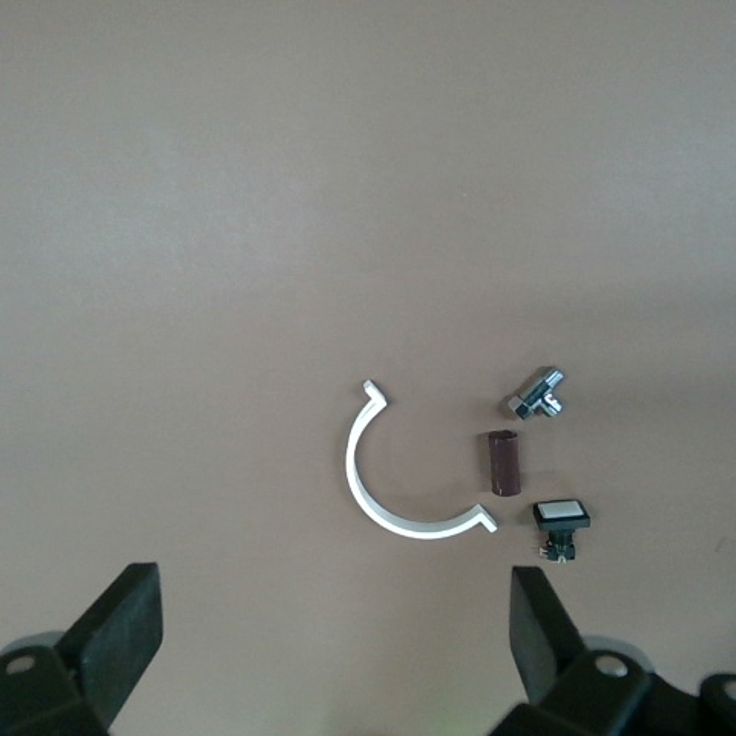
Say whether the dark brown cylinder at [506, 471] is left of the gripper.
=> No
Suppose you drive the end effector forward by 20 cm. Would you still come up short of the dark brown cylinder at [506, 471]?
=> Yes
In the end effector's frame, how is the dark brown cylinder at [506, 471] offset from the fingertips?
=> 14.2 cm right, 7.1 cm down, 41.9 cm forward
